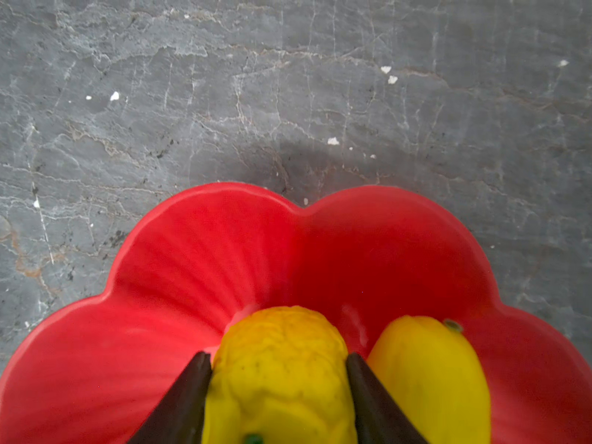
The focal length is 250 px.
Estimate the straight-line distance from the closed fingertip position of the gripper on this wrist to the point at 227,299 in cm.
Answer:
5.3

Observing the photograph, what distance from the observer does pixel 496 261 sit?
158 millimetres

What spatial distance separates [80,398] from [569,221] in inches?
11.11

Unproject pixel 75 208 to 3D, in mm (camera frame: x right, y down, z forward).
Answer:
(-135, -8, 145)

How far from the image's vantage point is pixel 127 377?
124 mm

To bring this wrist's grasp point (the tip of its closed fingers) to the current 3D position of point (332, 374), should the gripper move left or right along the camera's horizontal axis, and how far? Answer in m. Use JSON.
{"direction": "right", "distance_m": 0.017}

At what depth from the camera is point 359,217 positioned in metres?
0.108

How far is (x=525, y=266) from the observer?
0.523ft

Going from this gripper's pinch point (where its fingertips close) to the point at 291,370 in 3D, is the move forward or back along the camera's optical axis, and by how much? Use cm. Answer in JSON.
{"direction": "back", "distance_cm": 1.8}

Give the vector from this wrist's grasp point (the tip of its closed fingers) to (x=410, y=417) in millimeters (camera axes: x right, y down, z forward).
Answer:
(49, 20, 3)

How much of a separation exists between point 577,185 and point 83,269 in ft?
1.002

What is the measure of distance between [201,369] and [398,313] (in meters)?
0.100

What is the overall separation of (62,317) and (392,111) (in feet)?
0.636

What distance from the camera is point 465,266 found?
108mm

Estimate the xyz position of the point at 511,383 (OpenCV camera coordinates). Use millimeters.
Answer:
(98, 69, 119)

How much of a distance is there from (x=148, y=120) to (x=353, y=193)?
0.132 metres

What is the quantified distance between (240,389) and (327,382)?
2.7 centimetres

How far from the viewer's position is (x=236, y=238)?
116 mm

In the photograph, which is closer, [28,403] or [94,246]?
[28,403]

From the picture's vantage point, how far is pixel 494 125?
160mm

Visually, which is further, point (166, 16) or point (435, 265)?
point (166, 16)

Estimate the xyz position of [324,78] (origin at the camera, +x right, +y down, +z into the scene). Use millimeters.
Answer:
(17, -83, 155)

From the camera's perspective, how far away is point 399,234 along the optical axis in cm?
11.3

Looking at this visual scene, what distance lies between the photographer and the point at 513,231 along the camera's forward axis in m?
0.159

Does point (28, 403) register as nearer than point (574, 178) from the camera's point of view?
Yes
